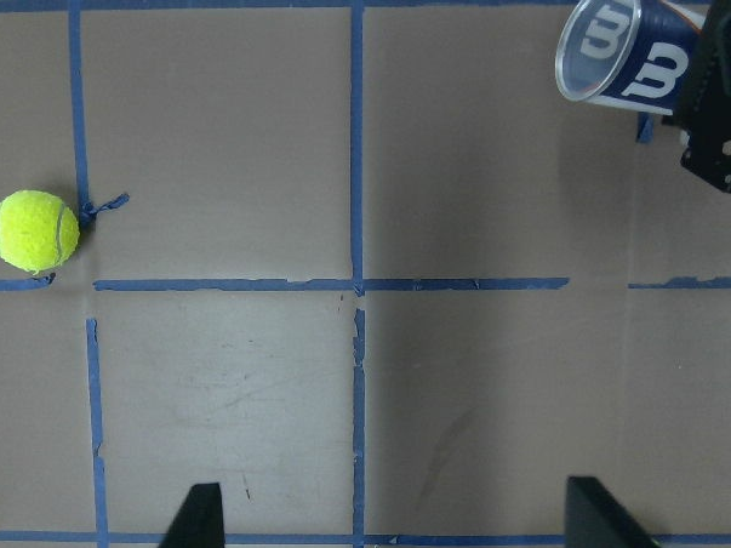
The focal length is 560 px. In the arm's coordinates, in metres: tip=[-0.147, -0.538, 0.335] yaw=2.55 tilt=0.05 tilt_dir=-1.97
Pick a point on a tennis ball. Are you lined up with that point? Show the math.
Tennis ball: pixel (32, 233)
Spot straight below the gripper: (367, 331)
Error right in the picture ≈ -0.263 m
Error up in the picture ≈ 0.091 m
Picture right, in the arm's axes = (cos(yaw), sin(yaw)) = (cos(2.55), sin(2.55)) = (-0.830, 0.558)
Picture up, in the arm's axes = (-sin(yaw), cos(yaw)) = (-0.558, -0.830)
Move = error right · picture right + error up · picture up = -0.263 · (-0.830, 0.558) + 0.091 · (-0.558, -0.830) = (0.168, -0.222) m
New position = tip + move = (-0.147, -0.538) + (0.168, -0.222) = (0.021, -0.760) m
Length of the move = √(0.168² + (-0.222)²) = 0.278 m
Lined up (within 0.02 m)? 0.278 ≥ 0.02, so no
